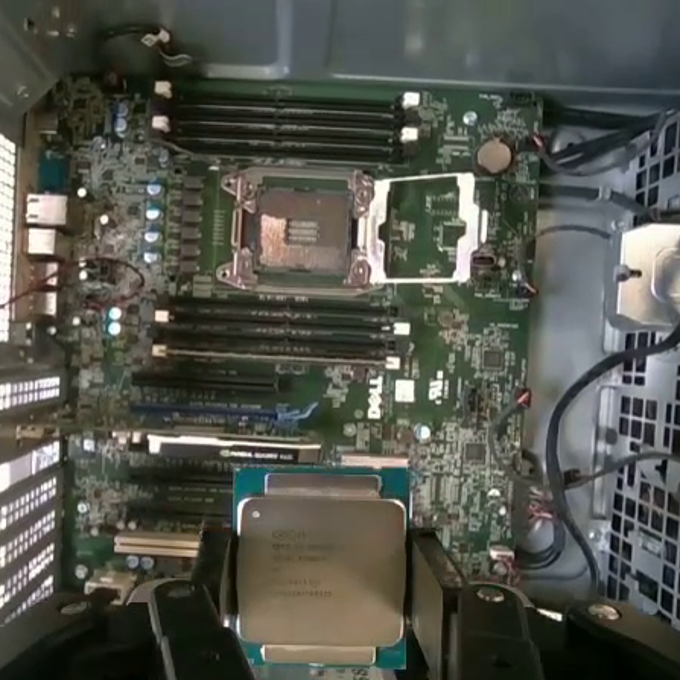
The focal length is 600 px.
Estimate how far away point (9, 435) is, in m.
0.30
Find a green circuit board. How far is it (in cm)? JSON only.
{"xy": [324, 358], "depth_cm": 37.2}
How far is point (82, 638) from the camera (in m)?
0.10
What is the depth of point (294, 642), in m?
0.15
